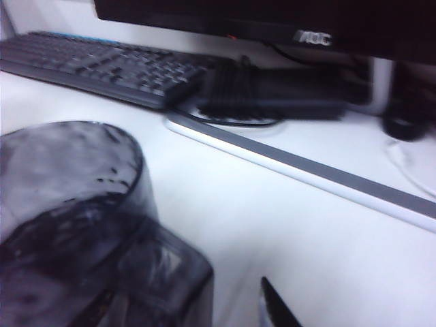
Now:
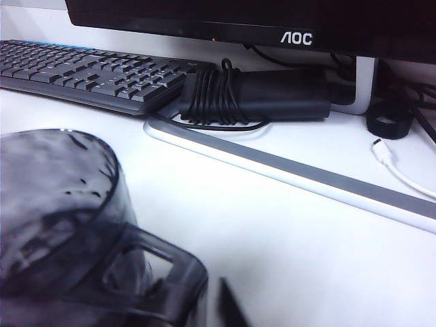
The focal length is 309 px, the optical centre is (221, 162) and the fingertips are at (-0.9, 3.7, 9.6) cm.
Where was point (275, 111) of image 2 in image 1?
[291, 109]
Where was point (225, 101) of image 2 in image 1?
[243, 97]
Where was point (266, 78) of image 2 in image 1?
[283, 76]
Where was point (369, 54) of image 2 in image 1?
[386, 56]
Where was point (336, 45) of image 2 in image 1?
[354, 47]
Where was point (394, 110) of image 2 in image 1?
[412, 112]
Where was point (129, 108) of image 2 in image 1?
[150, 102]
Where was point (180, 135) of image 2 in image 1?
[198, 129]
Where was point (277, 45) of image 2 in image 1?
[296, 44]
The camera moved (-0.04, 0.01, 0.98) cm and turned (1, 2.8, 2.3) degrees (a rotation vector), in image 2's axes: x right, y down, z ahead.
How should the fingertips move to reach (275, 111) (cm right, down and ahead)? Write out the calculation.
Match in image 1: (291, 109)
Lens distortion: small
With the camera's turn undone = (291, 109) rotated by (-1, -2.8, -2.3) degrees = (273, 113)
Shift in x = 273 - 275 = -2 px, too small to triangulate
Depth ≈ 30.0 cm
Right of the camera = (x - centre x) × depth / focal length = (275 - 221) × 30.0 / 309 = 5.2 cm
Down from the camera = (y - centre y) × depth / focal length = (111 - 162) × 30.0 / 309 = -5.0 cm
From the fingertips = (right, down, depth) - fingertips = (5.2, -5.0, 30.0) - (-0.9, 3.7, 9.6) = (6.1, -8.7, 20.4) cm
If I closed now, would that point be between the fingertips? no
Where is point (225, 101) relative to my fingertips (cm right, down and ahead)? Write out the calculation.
Match in image 1: (243, 97)
Lens distortion: small
With the camera's turn undone = (243, 97) rotated by (-1, -2.8, -2.3) degrees = (225, 102)
Shift in y = 102 - 101 = 1 px, too small to triangulate
Depth ≈ 30.2 cm
Right of the camera = (x - centre x) × depth / focal length = (225 - 221) × 30.2 / 309 = 0.4 cm
Down from the camera = (y - centre y) × depth / focal length = (101 - 162) × 30.2 / 309 = -6.0 cm
From the fingertips = (right, down, depth) - fingertips = (0.4, -6.0, 30.2) - (-0.9, 3.7, 9.6) = (1.3, -9.7, 20.6) cm
If I closed now, would that point be between the fingertips? no
